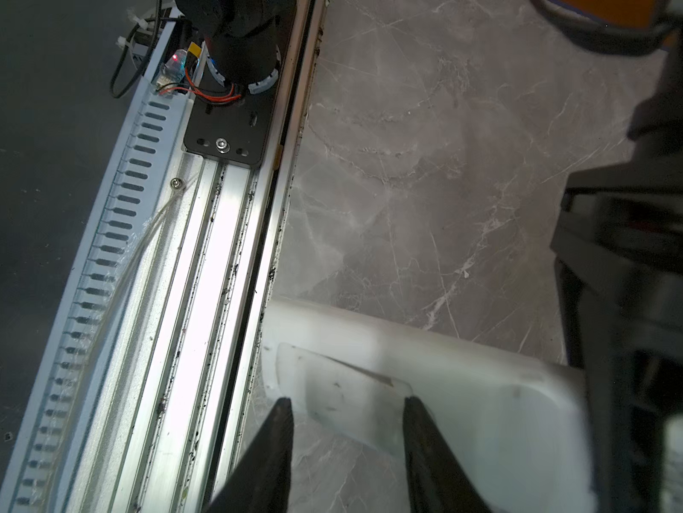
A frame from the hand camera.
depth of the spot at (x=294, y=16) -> 318 millimeters
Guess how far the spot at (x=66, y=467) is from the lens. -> 223 millimeters
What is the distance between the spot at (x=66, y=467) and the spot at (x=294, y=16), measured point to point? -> 434 millimeters
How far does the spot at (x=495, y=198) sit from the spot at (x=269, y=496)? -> 349 millimeters
